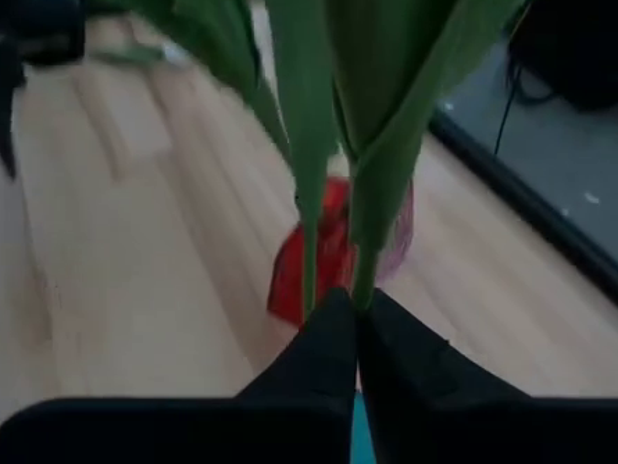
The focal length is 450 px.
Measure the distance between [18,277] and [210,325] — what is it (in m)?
0.15

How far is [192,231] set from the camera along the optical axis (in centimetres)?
37.0

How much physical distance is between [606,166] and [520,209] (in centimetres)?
170.4

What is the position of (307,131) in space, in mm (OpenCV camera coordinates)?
(0, -28, 127)

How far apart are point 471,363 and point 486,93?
2246 mm

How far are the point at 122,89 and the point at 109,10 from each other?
0.642 ft

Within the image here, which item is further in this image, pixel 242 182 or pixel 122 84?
pixel 122 84

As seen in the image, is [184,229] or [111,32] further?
[111,32]

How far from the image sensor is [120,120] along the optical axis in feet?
1.50

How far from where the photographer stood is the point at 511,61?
221.4cm

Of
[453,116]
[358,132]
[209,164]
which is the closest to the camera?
[358,132]

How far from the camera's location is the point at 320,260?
269mm

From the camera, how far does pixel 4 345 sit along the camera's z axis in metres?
0.30

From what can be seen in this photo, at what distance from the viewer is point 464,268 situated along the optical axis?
0.36m

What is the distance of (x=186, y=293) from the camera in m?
0.33

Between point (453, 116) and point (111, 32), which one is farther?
point (453, 116)

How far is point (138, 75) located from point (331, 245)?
37.2 centimetres

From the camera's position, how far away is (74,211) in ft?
1.23

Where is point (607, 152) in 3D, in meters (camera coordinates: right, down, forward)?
(1.225, -0.328, 1.832)

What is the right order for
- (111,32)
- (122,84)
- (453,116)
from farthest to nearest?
1. (453,116)
2. (111,32)
3. (122,84)

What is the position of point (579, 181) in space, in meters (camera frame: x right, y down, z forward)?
(1.027, -0.192, 1.699)

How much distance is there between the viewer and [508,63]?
86.98 inches

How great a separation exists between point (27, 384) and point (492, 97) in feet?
7.04
